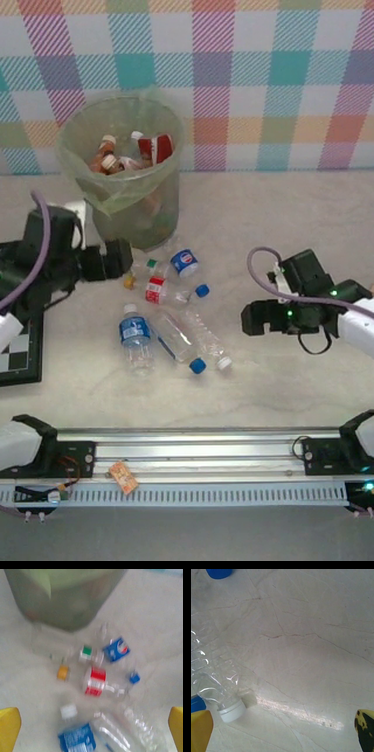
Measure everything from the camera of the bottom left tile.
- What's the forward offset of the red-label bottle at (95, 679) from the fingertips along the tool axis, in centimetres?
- about 19.1 centimetres
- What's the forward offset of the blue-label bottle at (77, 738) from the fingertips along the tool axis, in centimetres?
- about 11.0 centimetres
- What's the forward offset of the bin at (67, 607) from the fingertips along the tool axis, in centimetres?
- about 20.8 centimetres
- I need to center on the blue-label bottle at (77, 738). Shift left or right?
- left
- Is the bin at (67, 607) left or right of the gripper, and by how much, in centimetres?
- 4.4 centimetres left
